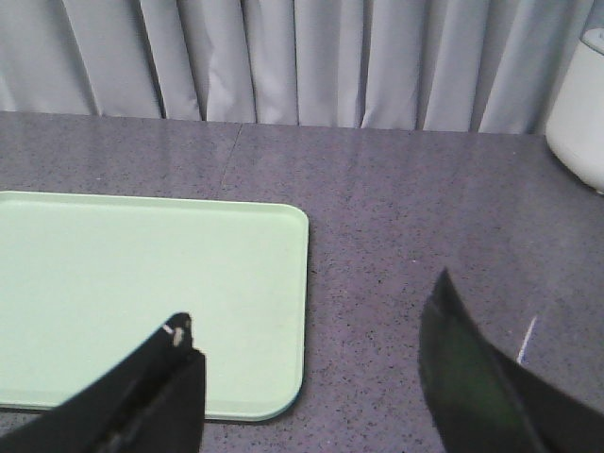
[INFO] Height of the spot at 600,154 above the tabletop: 2.4 inches.
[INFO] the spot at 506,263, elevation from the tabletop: 0.0 inches.
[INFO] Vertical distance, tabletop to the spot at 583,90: 4.6 inches.
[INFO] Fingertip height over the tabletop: 8.5 inches.
